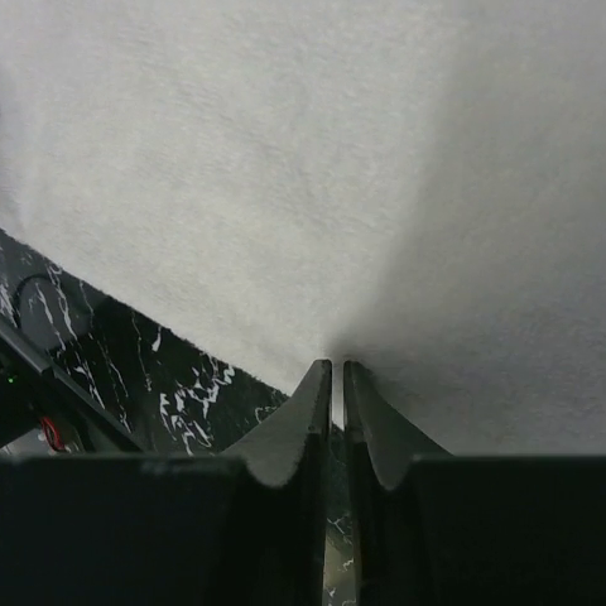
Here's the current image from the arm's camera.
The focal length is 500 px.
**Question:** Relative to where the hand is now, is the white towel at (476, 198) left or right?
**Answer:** right

